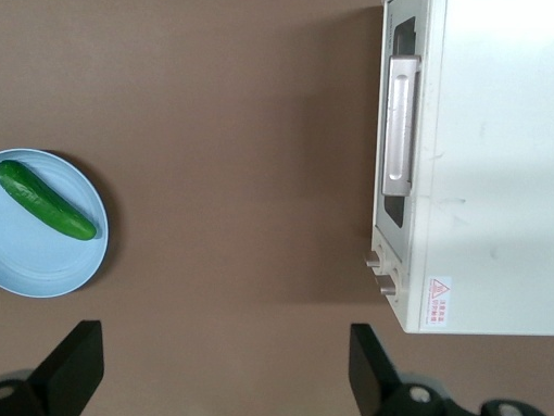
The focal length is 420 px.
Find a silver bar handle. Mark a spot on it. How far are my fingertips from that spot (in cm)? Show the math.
Where the fingertips would meet: pixel (233, 323), depth ≈ 15.5 cm
Silver bar handle: pixel (403, 70), depth ≈ 38.4 cm
Forward = object depth − fingertip depth = 38.4 − 15.5 = 22.9 cm
Right of the fingertips ≈ 14.2 cm
Down from the fingertips ≈ -15.4 cm
Total distance = √(forward² + right² + down²) = √(22.9² + 14.2² + (-15.4)²) = 31.0 cm
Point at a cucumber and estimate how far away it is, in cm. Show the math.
Pixel: (29, 190)
Opposite edges: (33, 214), (54, 190)
Size in pixels = √((54 − 33)² + (214 − 190)²) = 32 px
True size ≈ 4.2 cm
Distance from the camera = focal length × true size ÷ size in pixels = 420 × 4.2 ÷ 32 = 55.1 cm
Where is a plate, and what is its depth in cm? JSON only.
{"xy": [24, 255], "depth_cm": 62.8}
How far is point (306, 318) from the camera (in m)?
0.648
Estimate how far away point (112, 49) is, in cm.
57.0
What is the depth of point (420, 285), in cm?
41.1
